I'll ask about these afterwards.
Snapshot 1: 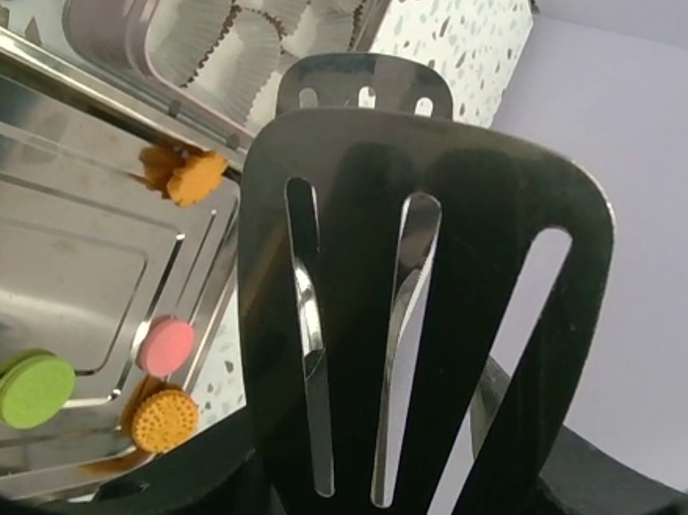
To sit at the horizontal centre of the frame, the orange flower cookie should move right.
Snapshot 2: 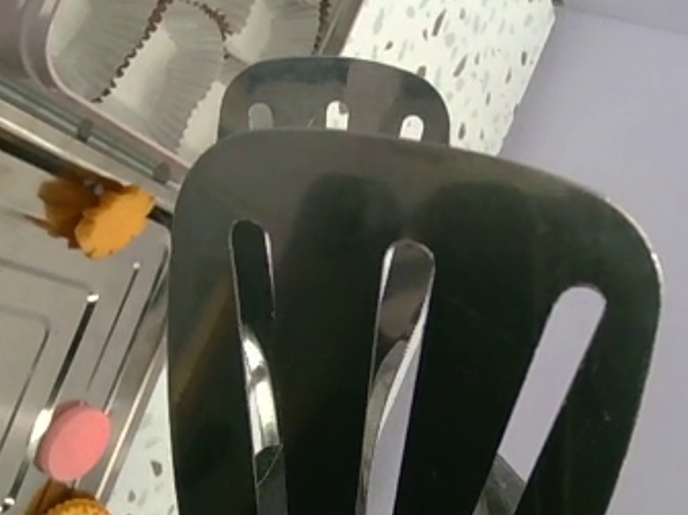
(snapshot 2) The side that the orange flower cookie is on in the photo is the left.
